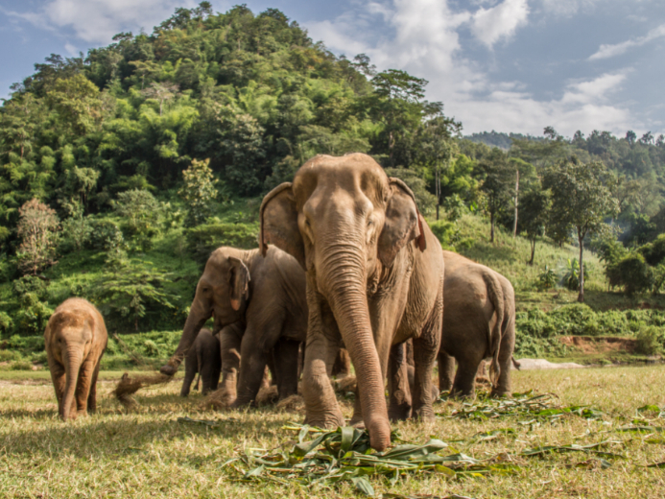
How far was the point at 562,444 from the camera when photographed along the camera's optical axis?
13.7 ft

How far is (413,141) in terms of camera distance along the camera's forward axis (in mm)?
55013

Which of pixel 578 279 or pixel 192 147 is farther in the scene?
pixel 192 147

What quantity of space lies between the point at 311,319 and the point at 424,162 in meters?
51.9

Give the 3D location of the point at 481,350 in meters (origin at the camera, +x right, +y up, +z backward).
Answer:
(2.14, -1.45, -7.79)

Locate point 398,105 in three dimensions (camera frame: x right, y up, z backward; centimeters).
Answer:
(675, 1471, -5538)

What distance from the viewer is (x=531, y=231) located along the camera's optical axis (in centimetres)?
4809

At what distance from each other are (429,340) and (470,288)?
1891mm

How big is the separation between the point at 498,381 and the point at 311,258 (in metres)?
4.87

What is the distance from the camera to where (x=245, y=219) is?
47.2m

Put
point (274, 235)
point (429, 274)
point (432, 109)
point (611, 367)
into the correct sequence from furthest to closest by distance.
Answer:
point (432, 109) > point (611, 367) > point (429, 274) > point (274, 235)

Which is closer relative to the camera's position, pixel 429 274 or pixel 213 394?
pixel 429 274

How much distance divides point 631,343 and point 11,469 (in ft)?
97.0

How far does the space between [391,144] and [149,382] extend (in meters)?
49.3

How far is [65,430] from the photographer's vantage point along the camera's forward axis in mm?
5547

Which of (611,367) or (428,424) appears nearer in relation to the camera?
(428,424)

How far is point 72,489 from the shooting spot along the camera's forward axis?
3.40 m

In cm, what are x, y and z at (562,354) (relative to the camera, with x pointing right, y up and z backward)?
(1144, -522, -2687)

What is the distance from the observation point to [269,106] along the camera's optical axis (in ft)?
231

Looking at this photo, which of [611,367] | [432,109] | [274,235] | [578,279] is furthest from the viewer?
[432,109]

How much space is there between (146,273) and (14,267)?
17.8m

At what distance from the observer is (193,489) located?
10.8 ft

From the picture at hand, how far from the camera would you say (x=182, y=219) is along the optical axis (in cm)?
5118
